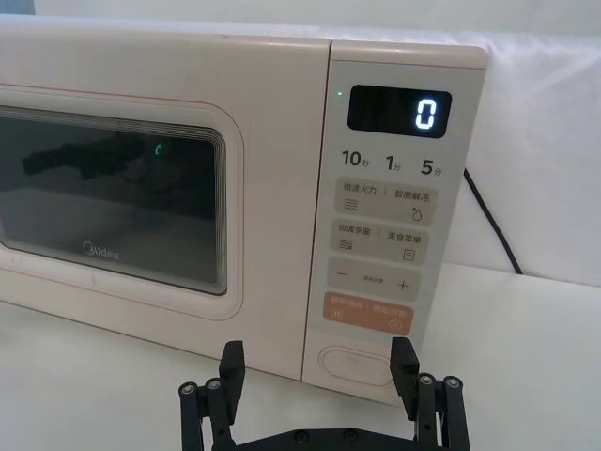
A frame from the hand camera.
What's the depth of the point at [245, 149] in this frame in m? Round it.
0.23 m
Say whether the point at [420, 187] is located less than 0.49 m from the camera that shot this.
yes
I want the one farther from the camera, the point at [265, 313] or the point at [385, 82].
the point at [265, 313]
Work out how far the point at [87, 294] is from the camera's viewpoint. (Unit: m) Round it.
0.32 m
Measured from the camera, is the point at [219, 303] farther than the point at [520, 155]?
no
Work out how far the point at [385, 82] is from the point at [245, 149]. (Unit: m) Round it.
0.09 m
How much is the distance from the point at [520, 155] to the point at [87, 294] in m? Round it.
0.50 m
